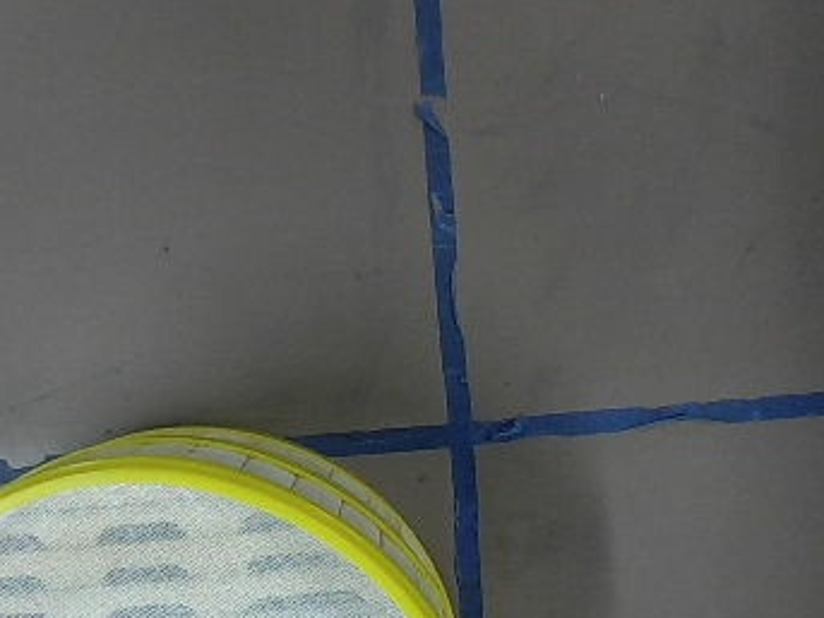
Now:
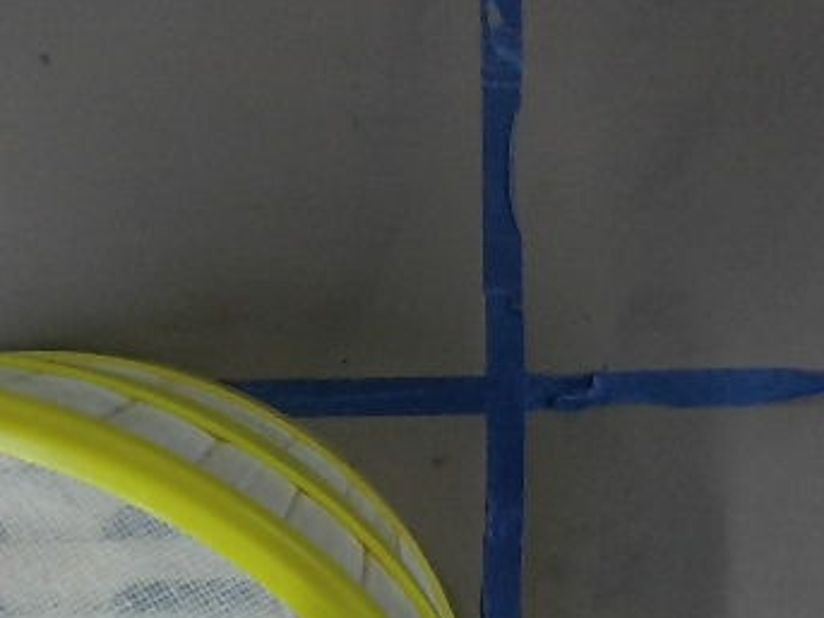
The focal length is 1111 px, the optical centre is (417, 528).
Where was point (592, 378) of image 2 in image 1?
[513, 421]
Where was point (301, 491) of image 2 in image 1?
[343, 501]
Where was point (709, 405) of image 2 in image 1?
[588, 433]
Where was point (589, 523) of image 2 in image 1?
[519, 511]
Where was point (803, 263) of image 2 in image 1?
[639, 342]
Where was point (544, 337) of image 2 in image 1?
[482, 398]
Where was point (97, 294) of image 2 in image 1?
[205, 389]
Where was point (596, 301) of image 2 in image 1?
[513, 374]
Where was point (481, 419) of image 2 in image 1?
[447, 451]
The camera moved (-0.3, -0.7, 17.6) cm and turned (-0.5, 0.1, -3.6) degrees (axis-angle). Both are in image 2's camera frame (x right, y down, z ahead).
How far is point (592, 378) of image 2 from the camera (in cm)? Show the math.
Match in image 1: (513, 421)
Lens distortion: small
With the camera's turn undone = (513, 421) rotated by (0.5, -0.1, 3.6) degrees = (518, 417)
Shift in x = 518 - 592 = -74 px
Pixels from centre = 518 - 417 = 101 px
Depth = (focal length * move right - pixels from centre * move ahead) / shift = (1111 * (-0.3) - 101 * 17.6) / (-74) = (-333.3 - 1777.6) / (-74) = -2110.9 / (-74) = 28.5 cm
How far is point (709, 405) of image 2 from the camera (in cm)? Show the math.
Match in image 1: (588, 433)
Lens distortion: small
With the camera's turn undone = (588, 433) rotated by (0.5, -0.1, 3.6) degrees = (592, 434)
Shift in x = 592 - 709 = -117 px
Pixels from centre = 592 - 417 = 175 px
Depth = (focal length * move right - pixels from centre * move ahead) / shift = (1111 * (-0.3) - 175 * 17.6) / (-117) = (-333.3 - 3080) / (-117) = -3413.3 / (-117) = 29.2 cm
